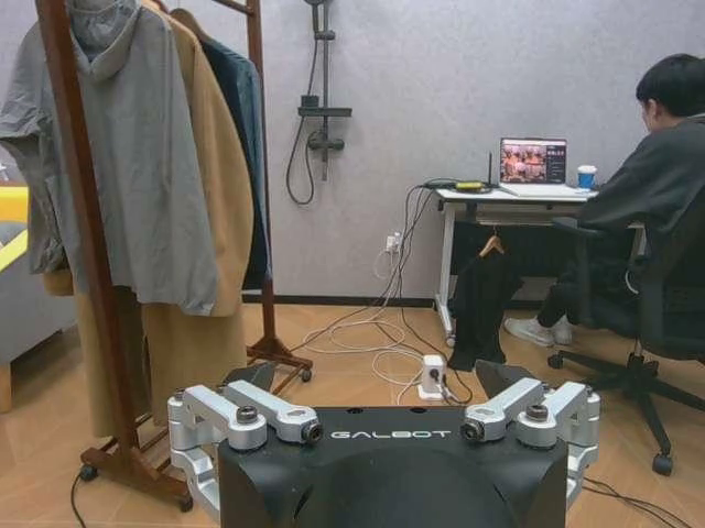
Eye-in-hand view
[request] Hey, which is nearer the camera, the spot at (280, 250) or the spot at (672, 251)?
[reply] spot at (672, 251)
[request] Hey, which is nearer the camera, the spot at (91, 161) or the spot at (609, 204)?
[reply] spot at (91, 161)
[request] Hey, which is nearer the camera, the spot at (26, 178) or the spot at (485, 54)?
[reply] spot at (26, 178)
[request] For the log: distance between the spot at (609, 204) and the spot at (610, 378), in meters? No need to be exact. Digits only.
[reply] 0.7
